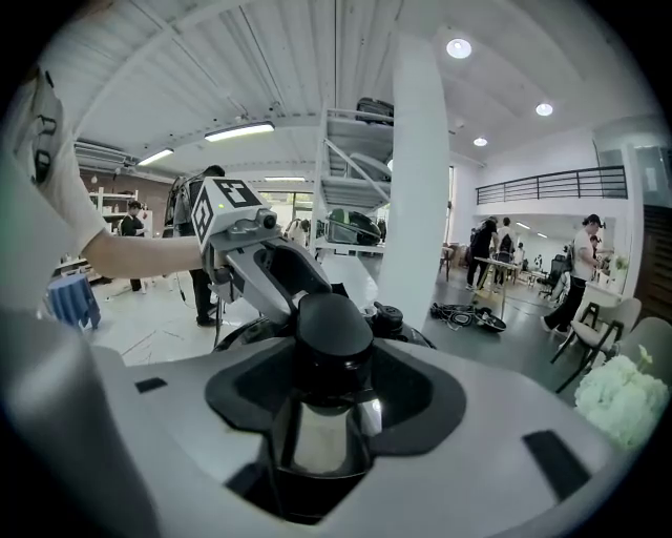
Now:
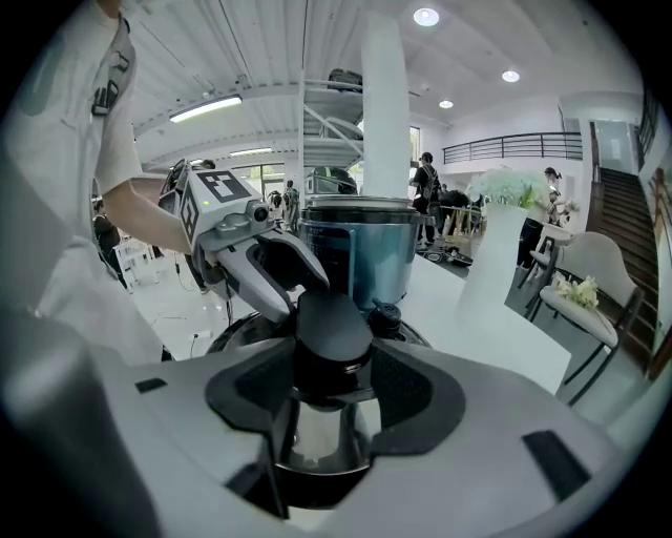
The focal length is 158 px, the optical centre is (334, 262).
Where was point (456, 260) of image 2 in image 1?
[487, 324]
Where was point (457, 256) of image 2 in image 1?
[488, 320]
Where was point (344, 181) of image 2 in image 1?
[365, 229]
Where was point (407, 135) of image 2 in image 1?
[446, 180]
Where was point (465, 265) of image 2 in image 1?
[496, 331]
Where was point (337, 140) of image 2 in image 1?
[360, 181]
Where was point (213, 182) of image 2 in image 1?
moved
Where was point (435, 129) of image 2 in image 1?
[469, 168]
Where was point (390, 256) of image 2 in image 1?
out of view
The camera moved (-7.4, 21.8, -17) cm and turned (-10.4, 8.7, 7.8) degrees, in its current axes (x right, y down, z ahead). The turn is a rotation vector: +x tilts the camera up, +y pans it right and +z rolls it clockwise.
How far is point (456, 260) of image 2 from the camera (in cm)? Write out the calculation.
Match in image 1: (487, 324)
Lens distortion: too large to triangulate
Estimated depth ≈ 170.0 cm
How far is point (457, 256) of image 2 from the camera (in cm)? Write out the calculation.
Match in image 1: (488, 320)
Lens distortion: too large to triangulate
Estimated depth ≈ 172.3 cm
